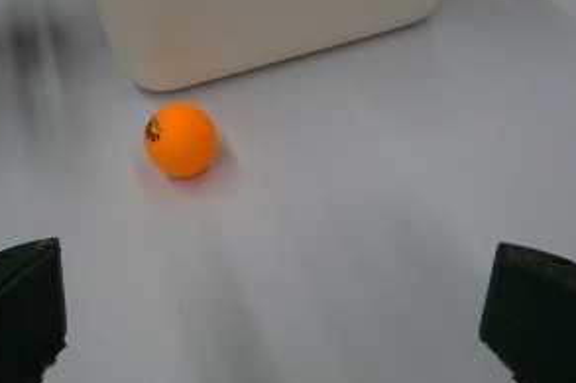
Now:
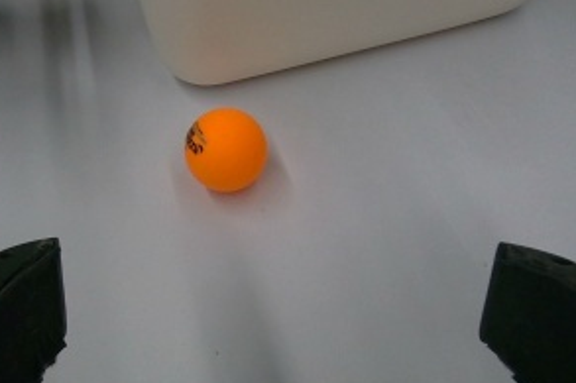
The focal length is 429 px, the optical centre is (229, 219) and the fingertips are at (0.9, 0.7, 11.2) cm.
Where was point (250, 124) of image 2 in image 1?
[201, 116]
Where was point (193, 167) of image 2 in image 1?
[153, 155]
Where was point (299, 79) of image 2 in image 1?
[244, 82]
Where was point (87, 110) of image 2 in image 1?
[57, 118]
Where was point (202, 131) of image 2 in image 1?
[158, 122]
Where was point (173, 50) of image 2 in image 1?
[131, 57]
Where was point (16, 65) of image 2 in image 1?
out of view
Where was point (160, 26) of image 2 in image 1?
[117, 37]
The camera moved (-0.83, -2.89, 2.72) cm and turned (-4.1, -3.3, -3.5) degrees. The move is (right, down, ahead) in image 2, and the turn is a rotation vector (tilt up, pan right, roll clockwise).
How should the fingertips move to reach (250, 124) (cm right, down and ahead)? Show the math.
Match in image 1: (201, 116)
Lens distortion: small
Without the rotation = (201, 116) rotated by (4.1, 3.3, 3.5) degrees = (233, 82)
Disparity in y = 82 − 124 = -42 px
Pixels from centre = 82 − 219 = -137 px
Depth = (focal length × move down − pixels from centre × move ahead) ÷ disparity = (429 × (-2.89) − (-137) × 2.72) ÷ (-42) = (-1239.81 − (-372.64)) ÷ (-42) = -867.17 ÷ (-42) = 20.6 cm
Right of the camera = (x − centre x) × depth ÷ focal length = (250 − 229) × 20.6 ÷ 429 = 1.0 cm
Down from the camera = (y − centre y) × depth ÷ focal length = (124 − 219) × 20.6 ÷ 429 = -4.6 cm
From the fingertips = (right, down, depth) − fingertips = (1.0, -4.6, 20.6) − (0.9, 0.7, 11.2) = (0.1, -5.3, 9.4) cm
Between the fingers? no
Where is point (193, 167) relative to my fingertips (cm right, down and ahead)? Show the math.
Match in image 1: (153, 155)
Lens distortion: small
Without the rotation = (153, 155) rotated by (4.1, 3.3, 3.5) degrees = (182, 120)
Disparity in y = 120 − 167 = -47 px
Pixels from centre = 120 − 219 = -99 px
Depth = (focal length × move down − pixels from centre × move ahead) ÷ disparity = (429 × (-2.89) − (-99) × 2.72) ÷ (-47) = (-1239.81 − (-269.28)) ÷ (-47) = -970.53 ÷ (-47) = 20.6 cm
Right of the camera = (x − centre x) × depth ÷ focal length = (193 − 229) × 20.6 ÷ 429 = -1.7 cm
Down from the camera = (y − centre y) × depth ÷ focal length = (167 − 219) × 20.6 ÷ 429 = -2.5 cm
From the fingertips = (right, down, depth) − fingertips = (-1.7, -2.5, 20.6) − (0.9, 0.7, 11.2) = (-2.6, -3.2, 9.4) cm
Between the fingers? no
